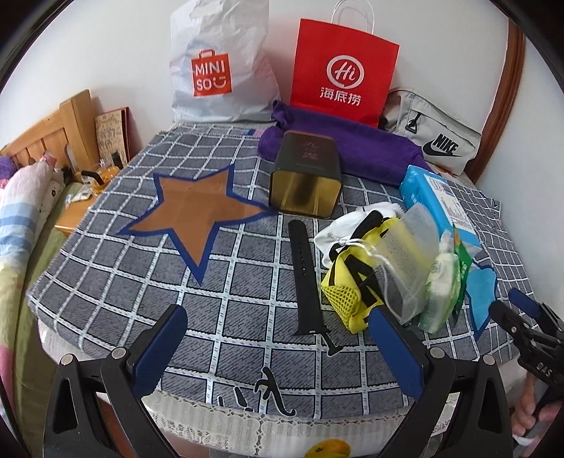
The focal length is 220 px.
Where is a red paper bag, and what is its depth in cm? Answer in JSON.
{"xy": [345, 70], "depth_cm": 34.4}
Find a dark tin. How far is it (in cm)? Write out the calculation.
Pixel: (304, 175)
Endpoints: (273, 169), (342, 180)
Apparent size = √((342 − 273)² + (180 − 169)²) = 70 px
Physical size ≈ 7.5 cm
Distance from the camera = focal length × physical size / apparent size = 220 × 7.5 / 70 = 23.6 cm
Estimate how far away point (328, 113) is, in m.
0.44
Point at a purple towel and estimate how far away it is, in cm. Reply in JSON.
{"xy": [352, 140], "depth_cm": 42.5}
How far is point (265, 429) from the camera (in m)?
0.12
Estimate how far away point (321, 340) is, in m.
0.17
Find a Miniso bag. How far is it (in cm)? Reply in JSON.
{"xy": [219, 67], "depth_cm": 29.3}
